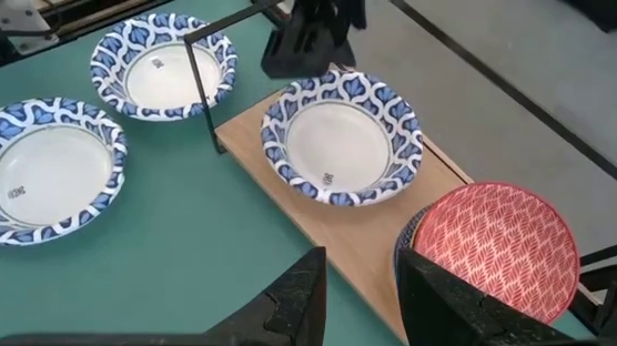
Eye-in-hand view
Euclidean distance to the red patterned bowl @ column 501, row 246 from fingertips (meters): 0.235
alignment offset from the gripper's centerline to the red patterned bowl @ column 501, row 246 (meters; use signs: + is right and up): [0.135, -0.086]
